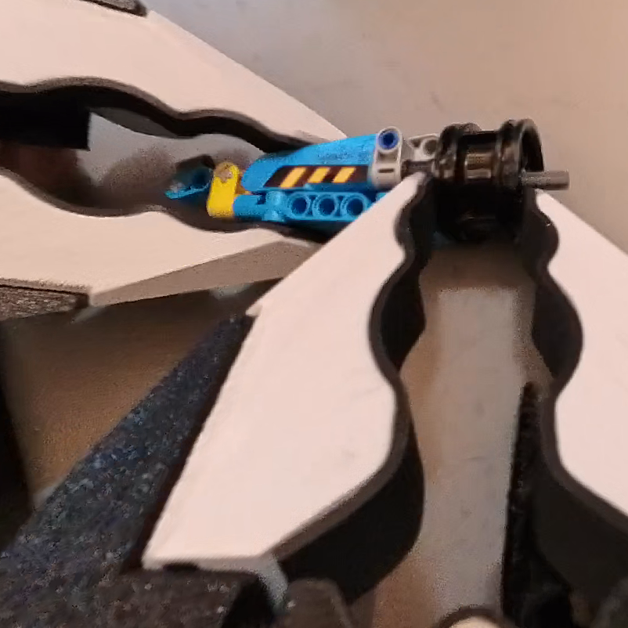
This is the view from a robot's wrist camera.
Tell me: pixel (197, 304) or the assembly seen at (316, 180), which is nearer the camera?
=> Looks like the assembly seen at (316, 180).
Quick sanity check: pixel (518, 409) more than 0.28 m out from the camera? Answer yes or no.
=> No
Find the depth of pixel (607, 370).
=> Looks like 7.8 cm.
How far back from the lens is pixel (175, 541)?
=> It's about 7.3 cm away.
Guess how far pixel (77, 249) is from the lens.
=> Approximately 16.4 cm.
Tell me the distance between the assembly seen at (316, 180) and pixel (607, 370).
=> 10.1 cm
